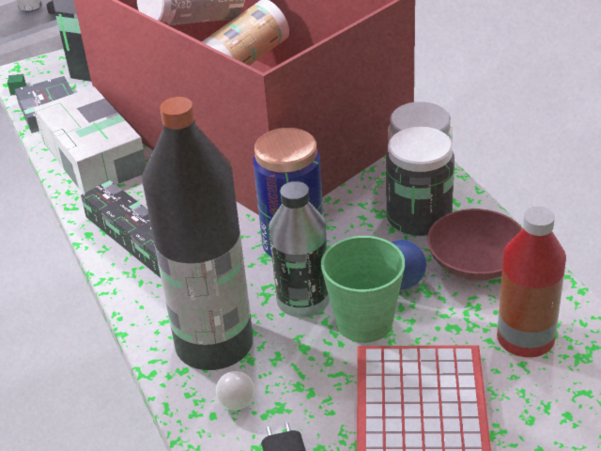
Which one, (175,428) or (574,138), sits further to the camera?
(574,138)

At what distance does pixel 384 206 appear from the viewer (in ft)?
4.353

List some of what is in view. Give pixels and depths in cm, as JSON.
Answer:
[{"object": "ball", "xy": [235, 390], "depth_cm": 105.7}, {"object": "bowl", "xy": [472, 242], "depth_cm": 125.6}]

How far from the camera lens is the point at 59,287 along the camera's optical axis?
7.386 feet

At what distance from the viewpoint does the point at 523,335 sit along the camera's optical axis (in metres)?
1.095

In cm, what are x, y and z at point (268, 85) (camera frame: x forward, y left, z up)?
(118.0, 3.7, 15.8)

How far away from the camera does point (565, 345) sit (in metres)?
1.125

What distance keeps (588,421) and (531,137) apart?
63.25 inches

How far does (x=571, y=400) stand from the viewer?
106.5cm

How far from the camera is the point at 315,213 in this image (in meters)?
1.122

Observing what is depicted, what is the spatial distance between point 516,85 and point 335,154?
154.4 centimetres

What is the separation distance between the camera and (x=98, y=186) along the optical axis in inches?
52.47

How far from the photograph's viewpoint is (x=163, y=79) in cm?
133.4

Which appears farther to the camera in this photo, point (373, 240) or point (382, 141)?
point (382, 141)

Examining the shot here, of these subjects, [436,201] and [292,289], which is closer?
[292,289]

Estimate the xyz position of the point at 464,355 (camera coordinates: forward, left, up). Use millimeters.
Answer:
(1099, -173, -137)

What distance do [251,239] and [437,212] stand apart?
23.1 cm

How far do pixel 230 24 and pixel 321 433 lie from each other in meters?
0.636
